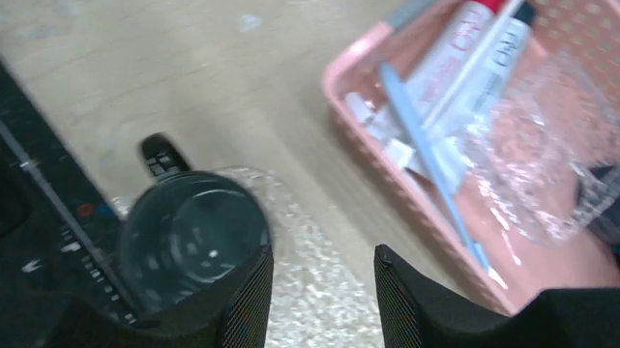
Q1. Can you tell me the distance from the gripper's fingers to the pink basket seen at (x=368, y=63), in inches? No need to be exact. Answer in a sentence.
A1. The pink basket seen at (x=368, y=63) sits 7in from the gripper's fingertips.

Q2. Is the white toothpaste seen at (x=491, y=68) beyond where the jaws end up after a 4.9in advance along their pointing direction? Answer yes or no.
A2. Yes.

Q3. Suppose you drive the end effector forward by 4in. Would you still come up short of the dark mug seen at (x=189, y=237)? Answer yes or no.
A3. No.

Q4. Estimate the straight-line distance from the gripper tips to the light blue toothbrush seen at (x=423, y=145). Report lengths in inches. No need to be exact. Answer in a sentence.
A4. Measured from the fingertips, the light blue toothbrush seen at (x=423, y=145) is 8in away.

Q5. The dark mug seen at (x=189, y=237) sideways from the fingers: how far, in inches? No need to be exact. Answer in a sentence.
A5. The lateral shift required before the jaws line up with the dark mug seen at (x=189, y=237) is 3in to the left.

